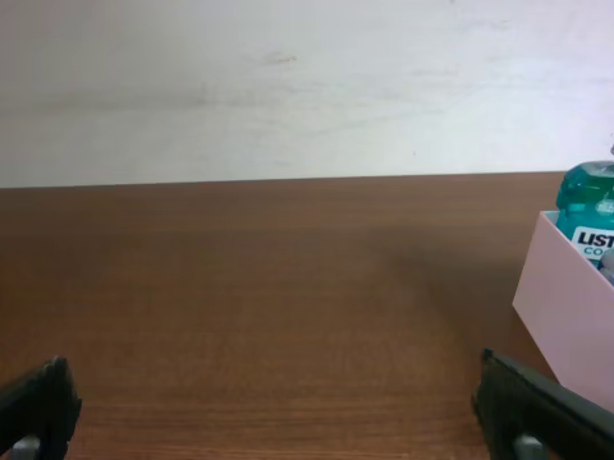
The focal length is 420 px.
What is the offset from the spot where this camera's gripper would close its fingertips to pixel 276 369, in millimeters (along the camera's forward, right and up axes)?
(218, -16, -72)

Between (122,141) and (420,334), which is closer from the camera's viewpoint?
(420,334)

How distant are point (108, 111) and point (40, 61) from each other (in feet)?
0.352

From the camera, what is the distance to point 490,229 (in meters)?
0.485

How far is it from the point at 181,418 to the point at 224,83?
0.436 metres

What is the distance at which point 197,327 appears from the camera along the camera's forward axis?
354 millimetres

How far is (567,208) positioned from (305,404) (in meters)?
0.228

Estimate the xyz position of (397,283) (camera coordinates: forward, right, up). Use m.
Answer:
(0.403, 0.085, -0.051)

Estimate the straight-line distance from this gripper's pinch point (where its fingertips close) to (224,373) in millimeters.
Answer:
235

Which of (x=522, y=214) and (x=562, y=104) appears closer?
(x=522, y=214)

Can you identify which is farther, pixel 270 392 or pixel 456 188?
pixel 456 188

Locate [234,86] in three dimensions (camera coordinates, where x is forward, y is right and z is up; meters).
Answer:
(0.564, -0.100, 0.197)

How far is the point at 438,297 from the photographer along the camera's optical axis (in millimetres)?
385

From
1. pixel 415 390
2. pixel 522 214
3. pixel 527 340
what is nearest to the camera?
pixel 415 390

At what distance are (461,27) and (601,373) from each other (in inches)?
17.02

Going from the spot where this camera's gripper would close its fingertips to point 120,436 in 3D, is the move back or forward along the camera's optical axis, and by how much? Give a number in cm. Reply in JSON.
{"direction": "forward", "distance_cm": 17.1}

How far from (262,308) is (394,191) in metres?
0.288

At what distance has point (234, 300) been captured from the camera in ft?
1.261

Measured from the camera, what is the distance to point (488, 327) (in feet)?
1.149

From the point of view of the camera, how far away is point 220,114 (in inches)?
22.95

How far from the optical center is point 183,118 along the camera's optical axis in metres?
0.585

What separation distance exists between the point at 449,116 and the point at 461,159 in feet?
0.221

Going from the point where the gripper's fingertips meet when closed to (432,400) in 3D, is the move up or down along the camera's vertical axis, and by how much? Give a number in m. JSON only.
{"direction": "down", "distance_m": 0.083}

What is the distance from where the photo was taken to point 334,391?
0.973ft

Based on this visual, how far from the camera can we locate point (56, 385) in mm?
84

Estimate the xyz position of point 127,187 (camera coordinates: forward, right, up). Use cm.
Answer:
(62.5, -27.9, 6.6)

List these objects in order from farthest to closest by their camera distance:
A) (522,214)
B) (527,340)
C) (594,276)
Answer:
(522,214)
(527,340)
(594,276)
